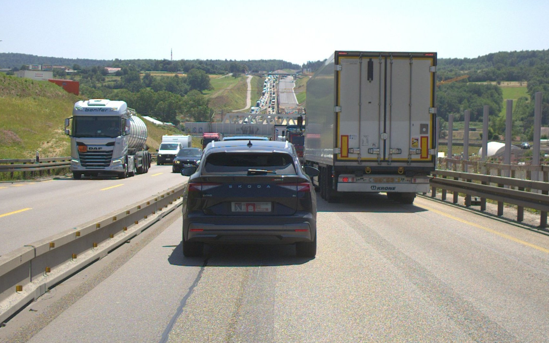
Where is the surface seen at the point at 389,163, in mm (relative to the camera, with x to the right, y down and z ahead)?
(2887, -209, 27849)

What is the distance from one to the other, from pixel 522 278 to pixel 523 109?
3478cm

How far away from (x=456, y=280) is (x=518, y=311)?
2478 mm

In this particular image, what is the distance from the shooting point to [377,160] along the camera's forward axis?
27.8 m

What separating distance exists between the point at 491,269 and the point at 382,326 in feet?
16.5

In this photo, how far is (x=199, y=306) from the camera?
1058cm

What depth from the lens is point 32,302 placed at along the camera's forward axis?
10.2 metres

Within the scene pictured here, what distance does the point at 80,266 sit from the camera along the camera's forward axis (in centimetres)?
1304

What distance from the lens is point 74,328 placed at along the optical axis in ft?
30.9

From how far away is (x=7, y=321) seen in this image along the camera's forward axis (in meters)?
9.13

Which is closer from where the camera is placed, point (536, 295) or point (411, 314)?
point (411, 314)

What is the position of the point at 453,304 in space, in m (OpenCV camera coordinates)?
(1.78, 1.31, 11.03)

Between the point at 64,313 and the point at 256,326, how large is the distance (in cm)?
188

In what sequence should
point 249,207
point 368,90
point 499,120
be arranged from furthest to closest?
1. point 499,120
2. point 368,90
3. point 249,207

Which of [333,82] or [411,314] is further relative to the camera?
[333,82]

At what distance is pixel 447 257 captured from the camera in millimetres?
15786

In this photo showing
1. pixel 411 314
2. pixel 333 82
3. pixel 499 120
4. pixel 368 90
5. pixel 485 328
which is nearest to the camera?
pixel 485 328

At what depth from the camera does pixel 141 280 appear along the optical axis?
12.6 meters

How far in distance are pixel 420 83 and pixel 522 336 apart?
18.9 m

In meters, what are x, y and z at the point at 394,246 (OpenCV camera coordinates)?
(1.88, 1.17, 17.52)

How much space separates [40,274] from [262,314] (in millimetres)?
2443

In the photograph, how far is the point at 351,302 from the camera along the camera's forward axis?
36.6 feet

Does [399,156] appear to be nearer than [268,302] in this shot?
No
